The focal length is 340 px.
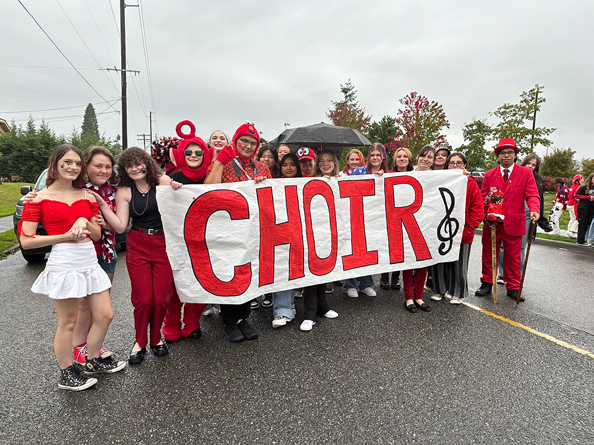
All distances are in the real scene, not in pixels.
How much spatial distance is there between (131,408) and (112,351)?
1.00 meters

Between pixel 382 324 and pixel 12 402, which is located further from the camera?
pixel 382 324

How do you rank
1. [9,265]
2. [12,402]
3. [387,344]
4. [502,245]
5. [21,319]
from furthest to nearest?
[9,265] > [502,245] > [21,319] > [387,344] > [12,402]

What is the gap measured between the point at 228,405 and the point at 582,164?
39.8 metres

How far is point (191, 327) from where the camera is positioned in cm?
343

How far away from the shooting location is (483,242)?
5.03 m

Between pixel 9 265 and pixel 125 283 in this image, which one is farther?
pixel 9 265

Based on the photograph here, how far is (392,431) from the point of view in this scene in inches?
84.1

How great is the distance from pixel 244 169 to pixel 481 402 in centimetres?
285

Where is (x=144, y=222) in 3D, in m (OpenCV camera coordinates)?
(-1.37, 0.00, 3.05)

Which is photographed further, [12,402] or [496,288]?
[496,288]

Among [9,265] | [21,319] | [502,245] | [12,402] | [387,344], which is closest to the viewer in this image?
[12,402]

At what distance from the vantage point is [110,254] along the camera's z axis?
9.69ft

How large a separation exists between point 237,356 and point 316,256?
1.34 meters

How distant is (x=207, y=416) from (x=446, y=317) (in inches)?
112

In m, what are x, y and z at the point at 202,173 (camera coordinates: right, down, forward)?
(-0.95, -0.49, 3.43)

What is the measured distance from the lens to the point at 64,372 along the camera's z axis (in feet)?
8.39

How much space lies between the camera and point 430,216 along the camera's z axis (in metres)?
4.29

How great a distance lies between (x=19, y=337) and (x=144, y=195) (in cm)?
204

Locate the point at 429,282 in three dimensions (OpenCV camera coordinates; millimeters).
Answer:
(1933, 873, 4984)

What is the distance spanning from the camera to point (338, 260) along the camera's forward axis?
3.89m

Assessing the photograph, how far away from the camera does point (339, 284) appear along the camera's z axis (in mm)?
5371

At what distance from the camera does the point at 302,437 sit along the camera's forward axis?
210 cm
